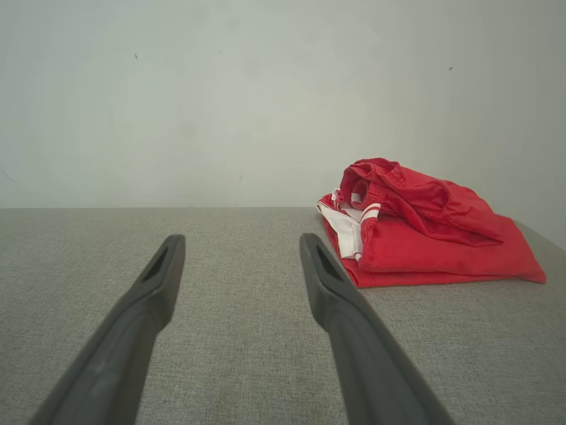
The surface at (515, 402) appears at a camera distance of 179 mm.
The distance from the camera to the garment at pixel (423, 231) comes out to 273 mm.
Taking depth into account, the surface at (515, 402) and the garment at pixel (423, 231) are 135 mm apart.
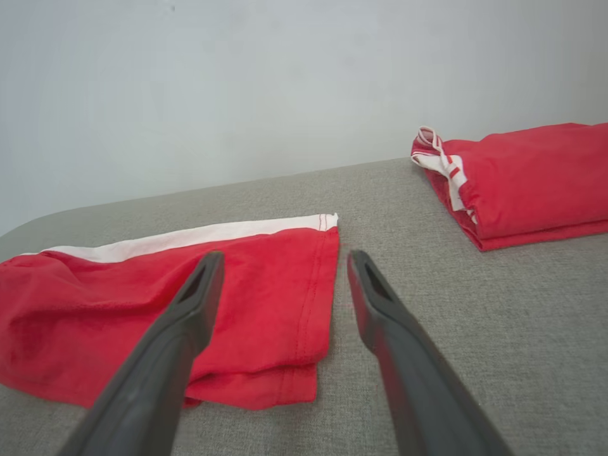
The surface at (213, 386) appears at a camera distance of 148 mm.
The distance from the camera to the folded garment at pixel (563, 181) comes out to 197 mm.
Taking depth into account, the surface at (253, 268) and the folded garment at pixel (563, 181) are 206 mm apart.
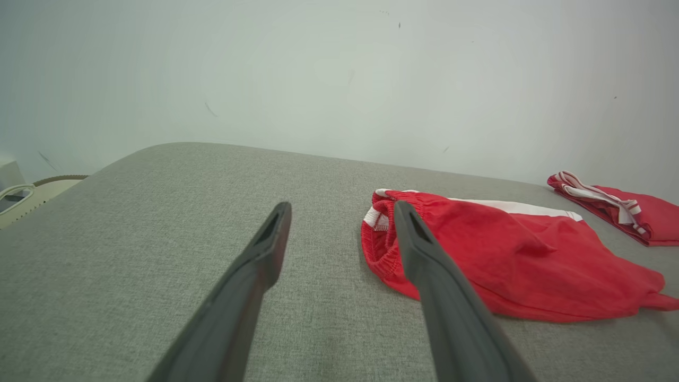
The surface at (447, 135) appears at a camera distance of 598 mm.
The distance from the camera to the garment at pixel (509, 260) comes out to 200 mm.
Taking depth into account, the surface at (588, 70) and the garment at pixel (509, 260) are 610 mm apart.
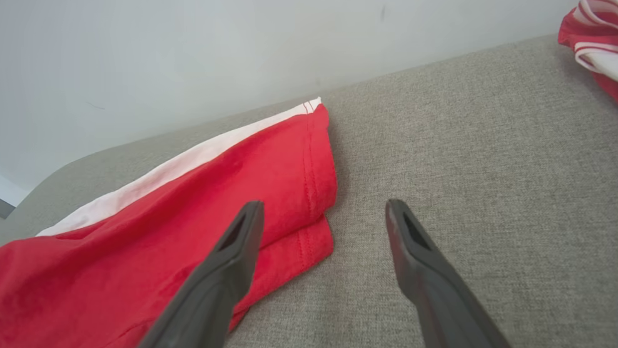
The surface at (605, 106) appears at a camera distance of 128 mm.
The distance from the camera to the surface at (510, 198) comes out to 111 mm.
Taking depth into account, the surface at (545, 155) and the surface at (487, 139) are 24 mm apart.
